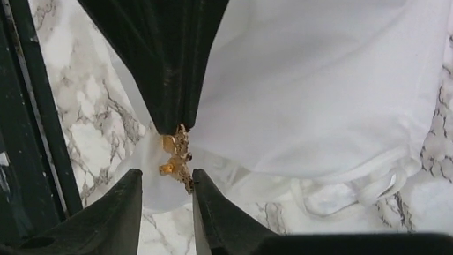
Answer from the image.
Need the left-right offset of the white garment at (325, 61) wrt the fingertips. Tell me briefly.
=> Estimate: 5 inches right.
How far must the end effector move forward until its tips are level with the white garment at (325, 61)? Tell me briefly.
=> 5 inches from the fingertips.
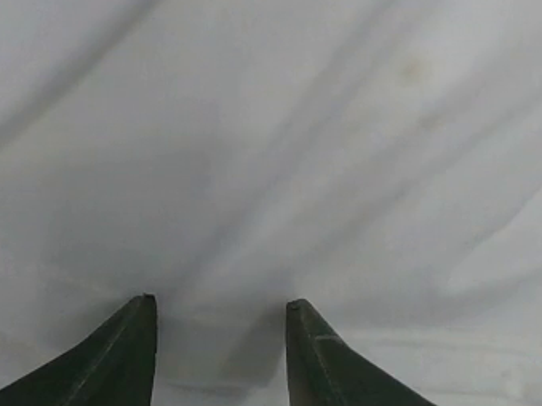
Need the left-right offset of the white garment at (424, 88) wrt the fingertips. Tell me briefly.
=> Estimate: 2 inches right.
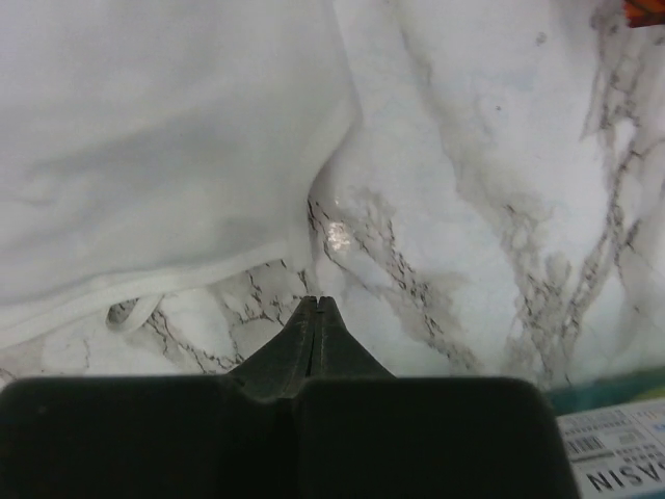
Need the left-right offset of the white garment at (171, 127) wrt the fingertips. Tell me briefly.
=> Estimate: 2 inches left.
